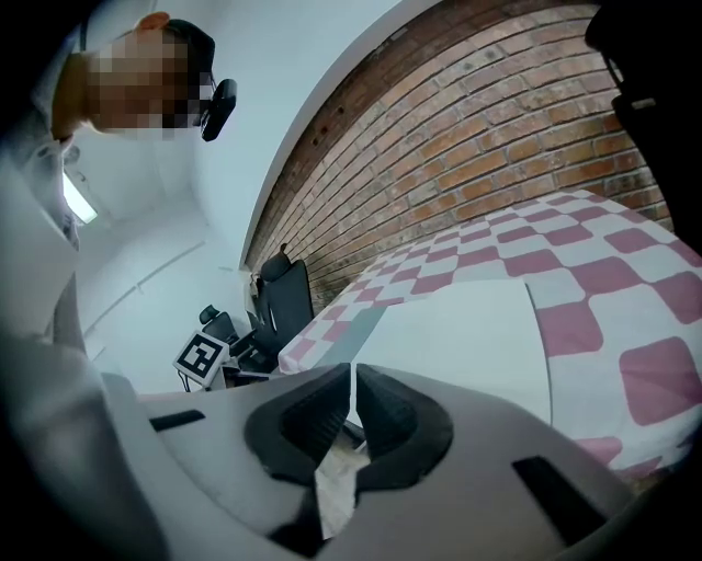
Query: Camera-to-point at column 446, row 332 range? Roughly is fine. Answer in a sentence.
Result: It's roughly 18 centimetres from the lens.
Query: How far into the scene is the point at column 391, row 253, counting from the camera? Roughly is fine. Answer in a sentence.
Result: It's 69 centimetres away.
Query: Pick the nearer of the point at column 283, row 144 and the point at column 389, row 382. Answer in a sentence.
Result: The closer one is the point at column 389, row 382.
